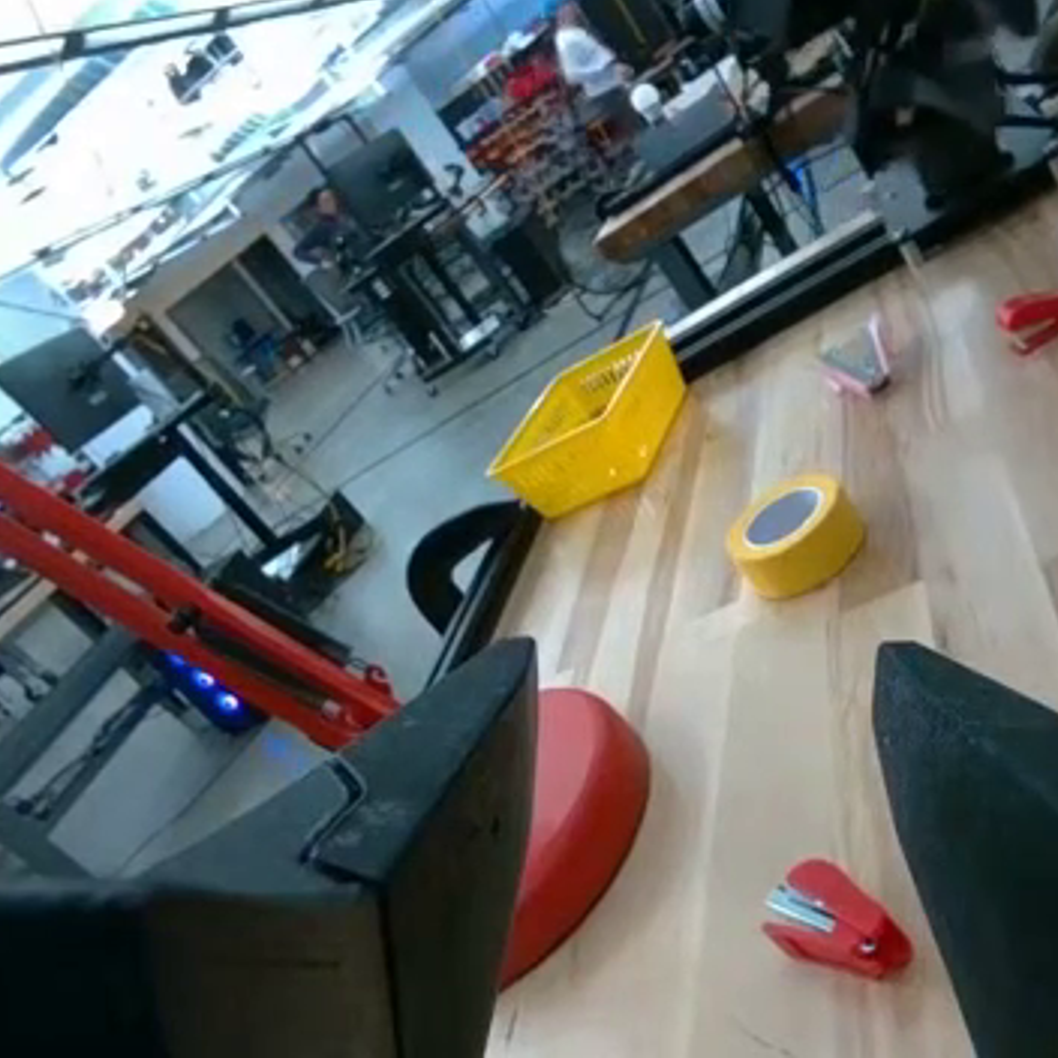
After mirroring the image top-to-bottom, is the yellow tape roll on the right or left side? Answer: right
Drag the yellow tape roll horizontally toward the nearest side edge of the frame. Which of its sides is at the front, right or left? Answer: right
